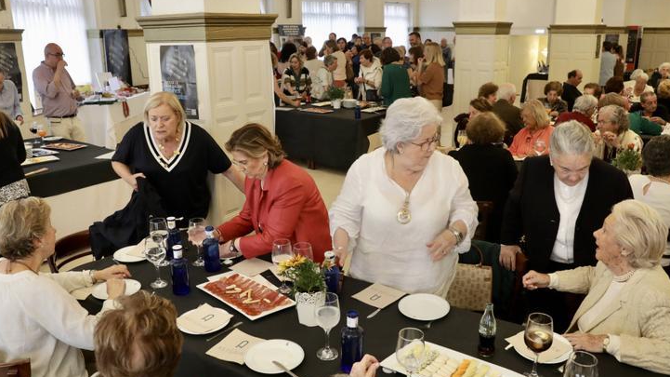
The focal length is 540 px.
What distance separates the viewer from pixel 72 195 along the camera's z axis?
4528 mm

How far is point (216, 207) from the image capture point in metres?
4.60

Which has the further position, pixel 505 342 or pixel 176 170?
pixel 176 170

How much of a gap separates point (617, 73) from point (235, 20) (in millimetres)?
8798

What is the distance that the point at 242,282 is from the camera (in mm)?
2413

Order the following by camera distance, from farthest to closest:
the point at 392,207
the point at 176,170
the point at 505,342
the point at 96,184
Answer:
the point at 96,184
the point at 176,170
the point at 392,207
the point at 505,342

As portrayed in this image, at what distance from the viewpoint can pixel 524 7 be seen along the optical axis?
1645cm

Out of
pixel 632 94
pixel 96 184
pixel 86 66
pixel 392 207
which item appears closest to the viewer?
pixel 392 207

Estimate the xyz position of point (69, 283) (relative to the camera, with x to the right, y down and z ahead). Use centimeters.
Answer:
(-117, 42, 241)

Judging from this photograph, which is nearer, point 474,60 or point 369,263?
point 369,263

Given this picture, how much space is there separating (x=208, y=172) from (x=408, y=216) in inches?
73.7

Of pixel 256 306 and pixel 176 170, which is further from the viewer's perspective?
pixel 176 170

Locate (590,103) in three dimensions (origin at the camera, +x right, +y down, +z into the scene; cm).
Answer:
(245, -81, 515)

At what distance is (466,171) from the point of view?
13.1ft

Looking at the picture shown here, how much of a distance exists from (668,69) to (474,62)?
10.7ft

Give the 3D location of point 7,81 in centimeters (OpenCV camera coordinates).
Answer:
(-366, -120, 614)

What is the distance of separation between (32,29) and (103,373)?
9.75 meters

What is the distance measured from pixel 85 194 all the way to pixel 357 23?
14.9 m

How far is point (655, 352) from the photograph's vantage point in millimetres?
1749

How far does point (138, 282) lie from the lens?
2.47 meters

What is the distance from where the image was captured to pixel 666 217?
3.09 metres

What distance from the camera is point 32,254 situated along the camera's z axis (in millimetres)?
2126

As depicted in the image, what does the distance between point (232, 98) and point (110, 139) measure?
138 inches
